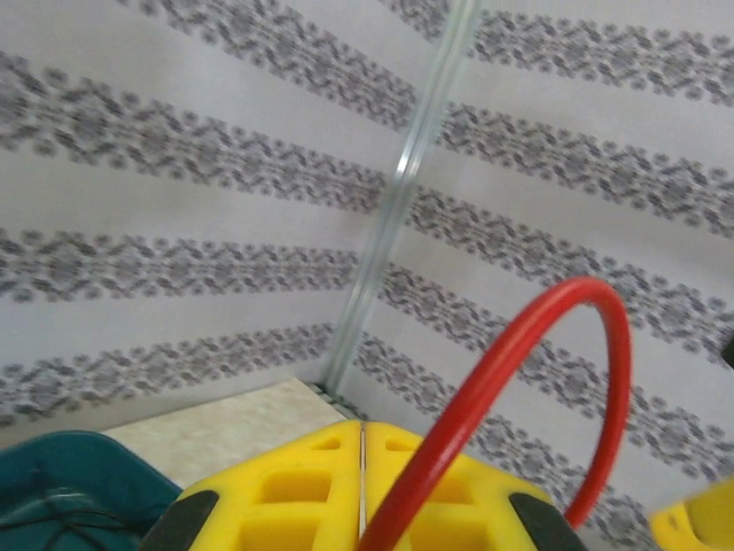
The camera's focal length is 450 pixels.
the surface at (723,301)-to-surface at (572,225) depth gap:
9cm
measured depth of the surface at (553,434):
61cm
camera depth of the surface at (585,326):
58cm
Distance (the surface at (572,225), the surface at (553,434)):
28cm
the surface at (361,92) z-depth:
61cm
the surface at (580,396) observed depth:
59cm
the surface at (352,98) observed depth:
60cm
